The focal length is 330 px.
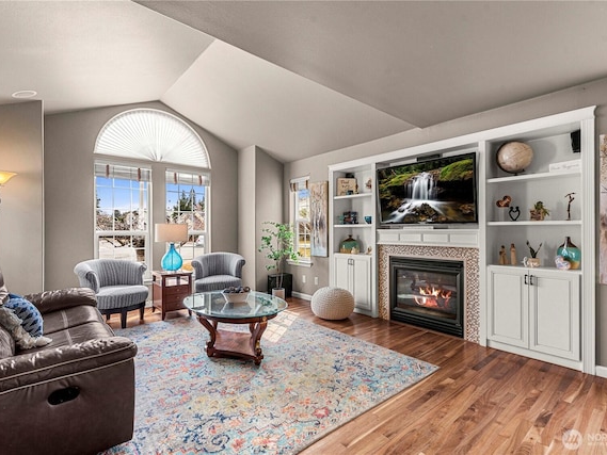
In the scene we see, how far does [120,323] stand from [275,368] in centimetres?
266

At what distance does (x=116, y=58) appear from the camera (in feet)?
11.8

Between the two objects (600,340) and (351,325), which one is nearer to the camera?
(600,340)

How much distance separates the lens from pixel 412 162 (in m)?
4.25

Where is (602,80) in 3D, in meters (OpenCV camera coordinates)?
(2.48, -1.22, 2.66)

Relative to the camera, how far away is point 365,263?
468 centimetres

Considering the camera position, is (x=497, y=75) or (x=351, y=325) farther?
(x=351, y=325)

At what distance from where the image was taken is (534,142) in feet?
10.8

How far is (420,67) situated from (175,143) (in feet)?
14.8

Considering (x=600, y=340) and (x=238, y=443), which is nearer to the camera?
(x=238, y=443)

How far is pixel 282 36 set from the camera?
221 centimetres

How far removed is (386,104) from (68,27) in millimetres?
2818

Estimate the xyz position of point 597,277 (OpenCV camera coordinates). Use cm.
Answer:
(246, 42, 267)

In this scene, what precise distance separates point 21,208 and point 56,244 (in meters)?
0.91

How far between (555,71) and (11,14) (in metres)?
4.10

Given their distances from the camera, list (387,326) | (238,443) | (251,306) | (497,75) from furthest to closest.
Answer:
1. (387,326)
2. (251,306)
3. (497,75)
4. (238,443)

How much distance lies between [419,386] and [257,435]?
131cm

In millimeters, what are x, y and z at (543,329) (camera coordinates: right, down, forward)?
(2199, 937, 2950)

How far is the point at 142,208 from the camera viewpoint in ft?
18.2

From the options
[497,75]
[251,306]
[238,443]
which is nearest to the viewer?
[238,443]

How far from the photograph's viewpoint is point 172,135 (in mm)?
5797

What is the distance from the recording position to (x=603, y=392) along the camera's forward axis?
7.87 ft

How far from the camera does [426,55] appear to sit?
237cm
